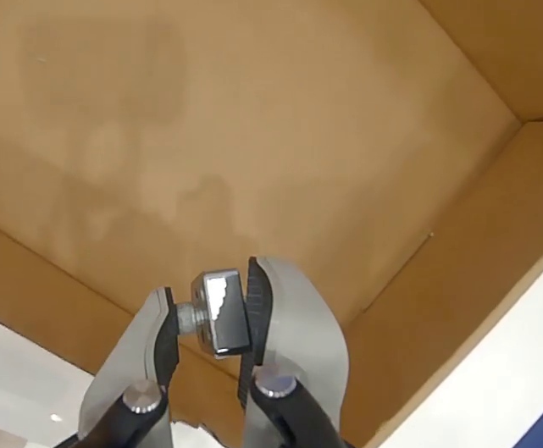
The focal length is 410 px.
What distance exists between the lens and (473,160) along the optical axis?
24.1 cm

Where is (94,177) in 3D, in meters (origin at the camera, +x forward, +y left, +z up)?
(0.184, 0.080, 0.023)

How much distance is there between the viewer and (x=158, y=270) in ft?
0.657

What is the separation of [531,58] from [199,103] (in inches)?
5.65

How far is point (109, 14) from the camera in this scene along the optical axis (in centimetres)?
17.5

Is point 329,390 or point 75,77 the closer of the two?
point 329,390

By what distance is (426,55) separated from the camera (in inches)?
8.74

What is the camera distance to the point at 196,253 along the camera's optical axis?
0.673 feet

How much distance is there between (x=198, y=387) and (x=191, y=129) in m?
0.123

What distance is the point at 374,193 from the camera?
0.229 m

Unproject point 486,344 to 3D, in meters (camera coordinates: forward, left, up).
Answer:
(0.277, -0.138, -0.077)

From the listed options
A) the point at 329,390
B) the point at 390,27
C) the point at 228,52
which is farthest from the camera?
the point at 390,27

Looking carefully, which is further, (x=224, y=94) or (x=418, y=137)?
(x=418, y=137)

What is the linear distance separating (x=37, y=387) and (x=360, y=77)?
0.195 m

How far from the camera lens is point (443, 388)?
0.274 meters

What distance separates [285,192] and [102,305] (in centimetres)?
10.7

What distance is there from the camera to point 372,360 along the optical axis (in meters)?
0.212

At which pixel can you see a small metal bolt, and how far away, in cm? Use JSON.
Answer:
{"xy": [228, 314], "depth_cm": 11.9}
